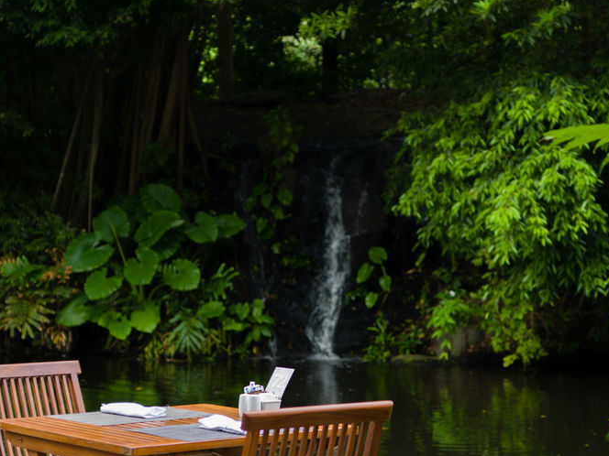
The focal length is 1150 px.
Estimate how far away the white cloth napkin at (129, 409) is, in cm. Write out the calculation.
Endpoints: (100, 405), (166, 414)
True size ≈ 21.7 cm
Size in pixels = √((166 − 100)² + (414 − 405)²) = 67 px
Distance from the camera = focal length × true size ÷ size in pixels = 1150 × 21.7 ÷ 67 = 372.5 cm
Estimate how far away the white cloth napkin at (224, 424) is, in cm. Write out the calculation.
Endpoints: (198, 422), (244, 430)
True size ≈ 13.8 cm
Size in pixels = √((244 − 198)² + (430 − 422)²) = 47 px
Distance from the camera = focal length × true size ÷ size in pixels = 1150 × 13.8 ÷ 47 = 337.7 cm
